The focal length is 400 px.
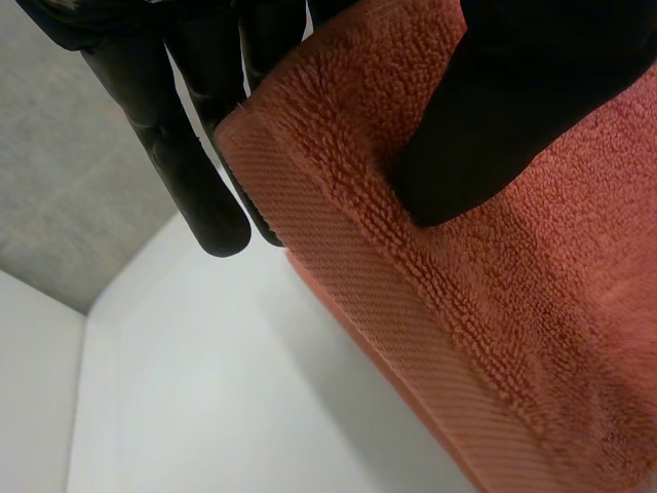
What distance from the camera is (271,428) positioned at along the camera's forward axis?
0.225 metres

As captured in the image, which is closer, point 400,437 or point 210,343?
point 400,437

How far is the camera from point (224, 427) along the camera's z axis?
0.251 metres

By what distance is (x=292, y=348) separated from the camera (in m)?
0.258

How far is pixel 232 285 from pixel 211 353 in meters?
0.074

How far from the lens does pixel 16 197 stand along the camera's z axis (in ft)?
1.709

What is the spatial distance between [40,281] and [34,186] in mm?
136

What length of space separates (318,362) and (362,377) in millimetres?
37

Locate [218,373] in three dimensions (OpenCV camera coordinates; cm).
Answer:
(-8.1, 9.0, 29.4)

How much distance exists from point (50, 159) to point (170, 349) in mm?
343

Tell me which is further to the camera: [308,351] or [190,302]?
[190,302]

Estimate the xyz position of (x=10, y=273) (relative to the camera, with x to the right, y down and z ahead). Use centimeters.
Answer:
(-43.5, 3.2, 54.5)

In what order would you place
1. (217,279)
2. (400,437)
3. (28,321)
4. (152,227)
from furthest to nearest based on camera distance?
(152,227) > (28,321) > (217,279) > (400,437)

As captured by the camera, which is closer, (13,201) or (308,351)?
(308,351)

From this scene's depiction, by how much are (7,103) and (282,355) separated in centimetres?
49.2

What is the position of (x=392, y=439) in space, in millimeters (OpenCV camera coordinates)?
(27, 82, 174)

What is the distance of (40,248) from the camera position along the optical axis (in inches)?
21.74

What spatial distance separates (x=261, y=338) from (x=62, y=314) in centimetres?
40.7

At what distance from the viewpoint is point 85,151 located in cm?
53.8

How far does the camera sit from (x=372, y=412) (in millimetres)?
189

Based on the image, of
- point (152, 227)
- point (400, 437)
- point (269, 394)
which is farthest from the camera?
point (152, 227)

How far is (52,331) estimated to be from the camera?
49.9 cm

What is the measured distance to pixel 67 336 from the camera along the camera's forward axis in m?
0.511
